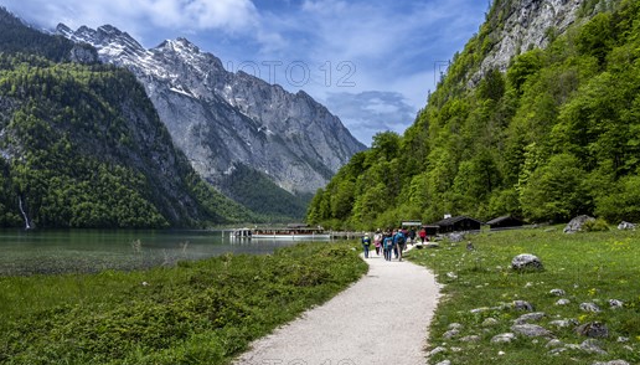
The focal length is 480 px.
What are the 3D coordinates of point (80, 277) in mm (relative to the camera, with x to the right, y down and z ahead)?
(-16619, 6567, 32829)

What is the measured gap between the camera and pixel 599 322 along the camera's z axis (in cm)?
1320

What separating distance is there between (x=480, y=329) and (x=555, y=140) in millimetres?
69411

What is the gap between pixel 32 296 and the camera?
2474cm

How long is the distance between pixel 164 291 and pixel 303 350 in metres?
11.6

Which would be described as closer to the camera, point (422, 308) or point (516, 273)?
point (422, 308)

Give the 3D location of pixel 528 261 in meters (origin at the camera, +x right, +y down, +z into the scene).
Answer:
(11.49, 4.33, 26.77)

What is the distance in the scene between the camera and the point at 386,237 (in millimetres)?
45880

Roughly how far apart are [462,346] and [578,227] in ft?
144

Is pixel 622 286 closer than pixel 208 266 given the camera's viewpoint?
Yes

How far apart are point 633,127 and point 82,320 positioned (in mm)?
67624

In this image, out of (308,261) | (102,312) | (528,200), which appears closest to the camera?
(102,312)

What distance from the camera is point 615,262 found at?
26526 millimetres

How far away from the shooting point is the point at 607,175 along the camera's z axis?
201 ft

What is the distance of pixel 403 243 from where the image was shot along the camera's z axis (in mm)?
45402

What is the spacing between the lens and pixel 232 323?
16.2m

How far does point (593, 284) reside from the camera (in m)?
20.3

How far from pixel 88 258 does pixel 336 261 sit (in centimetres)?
3908

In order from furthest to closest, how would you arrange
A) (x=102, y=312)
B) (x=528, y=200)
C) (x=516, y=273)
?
(x=528, y=200) → (x=516, y=273) → (x=102, y=312)

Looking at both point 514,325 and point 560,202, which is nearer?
point 514,325

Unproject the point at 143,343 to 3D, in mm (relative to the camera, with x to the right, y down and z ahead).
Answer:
(-4882, 4431, 13178)

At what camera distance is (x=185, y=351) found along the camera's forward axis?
12.1m

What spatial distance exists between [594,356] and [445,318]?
6.07 metres
